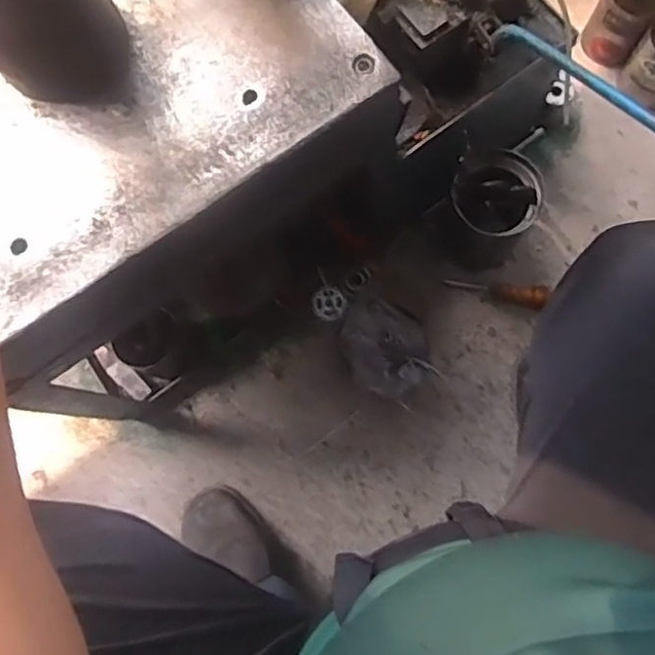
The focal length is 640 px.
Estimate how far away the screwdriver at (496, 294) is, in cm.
93.8
